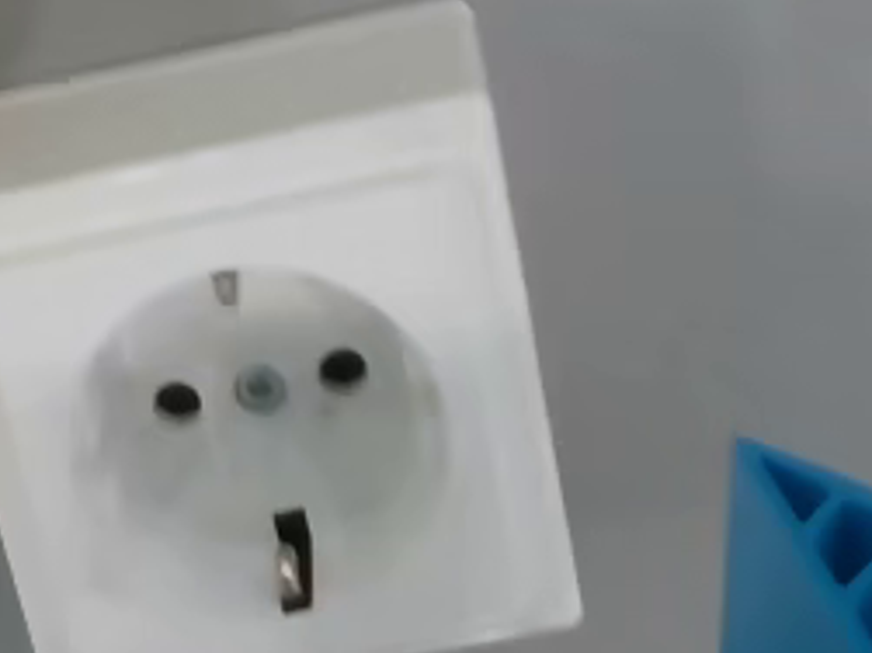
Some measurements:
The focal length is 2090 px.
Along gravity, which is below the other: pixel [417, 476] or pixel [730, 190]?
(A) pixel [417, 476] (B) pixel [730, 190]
(B)
